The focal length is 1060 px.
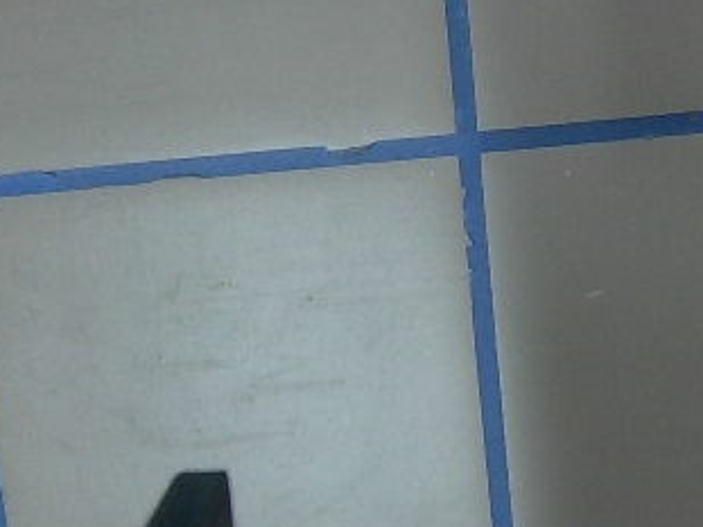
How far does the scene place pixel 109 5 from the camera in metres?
0.471

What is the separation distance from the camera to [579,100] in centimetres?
45.2

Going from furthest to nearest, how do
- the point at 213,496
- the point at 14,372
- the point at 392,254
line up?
1. the point at 14,372
2. the point at 392,254
3. the point at 213,496

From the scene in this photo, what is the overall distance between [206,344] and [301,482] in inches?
3.06

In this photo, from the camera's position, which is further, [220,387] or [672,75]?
[220,387]

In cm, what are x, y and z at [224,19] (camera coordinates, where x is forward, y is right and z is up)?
(46.5, -5.4, 10.6)

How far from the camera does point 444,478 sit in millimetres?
490

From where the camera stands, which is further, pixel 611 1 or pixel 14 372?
pixel 14 372

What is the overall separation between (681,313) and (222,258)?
20.7 cm

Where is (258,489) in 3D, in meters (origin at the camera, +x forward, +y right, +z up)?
(0.502, -0.042, -0.105)

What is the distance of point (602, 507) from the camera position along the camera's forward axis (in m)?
0.483

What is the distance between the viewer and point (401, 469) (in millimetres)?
492

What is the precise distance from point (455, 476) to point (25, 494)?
0.658ft

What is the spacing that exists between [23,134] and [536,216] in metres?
0.230

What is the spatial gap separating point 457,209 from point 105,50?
0.169 m

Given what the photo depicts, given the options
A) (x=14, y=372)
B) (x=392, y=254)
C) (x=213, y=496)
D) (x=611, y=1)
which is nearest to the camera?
(x=213, y=496)

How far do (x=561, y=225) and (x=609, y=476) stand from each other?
119mm

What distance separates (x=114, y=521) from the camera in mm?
514

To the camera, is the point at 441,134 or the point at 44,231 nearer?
the point at 441,134

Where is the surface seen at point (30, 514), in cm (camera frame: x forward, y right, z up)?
(51.8, -14.9, -11.7)

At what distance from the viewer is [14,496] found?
0.518 metres

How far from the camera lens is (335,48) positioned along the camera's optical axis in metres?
0.461

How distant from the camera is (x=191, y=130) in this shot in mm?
476
